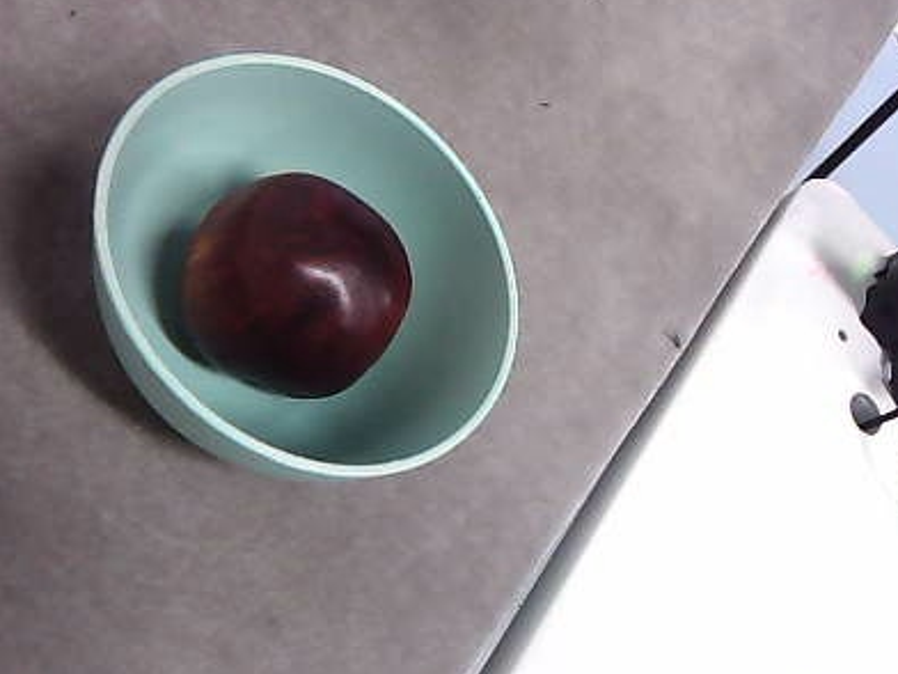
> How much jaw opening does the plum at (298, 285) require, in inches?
2.3in
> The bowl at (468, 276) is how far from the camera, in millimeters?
318mm
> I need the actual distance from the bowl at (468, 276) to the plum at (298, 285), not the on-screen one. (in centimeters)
6.5cm
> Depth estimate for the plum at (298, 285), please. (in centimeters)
27.1cm
